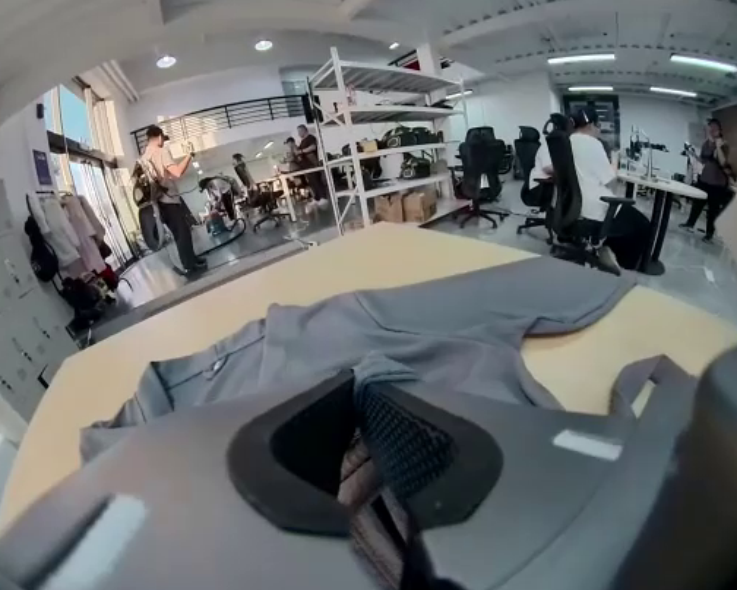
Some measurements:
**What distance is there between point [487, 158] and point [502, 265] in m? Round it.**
2.4 m

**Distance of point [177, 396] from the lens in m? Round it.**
0.2 m

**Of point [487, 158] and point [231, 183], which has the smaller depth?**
Point [487, 158]

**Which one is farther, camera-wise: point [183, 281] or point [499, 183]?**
Point [499, 183]

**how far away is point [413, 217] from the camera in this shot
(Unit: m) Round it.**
2.4 m

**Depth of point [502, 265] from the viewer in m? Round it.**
0.3 m

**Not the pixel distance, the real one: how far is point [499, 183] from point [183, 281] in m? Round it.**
3.7 m

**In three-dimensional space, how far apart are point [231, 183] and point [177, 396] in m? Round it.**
5.2 m

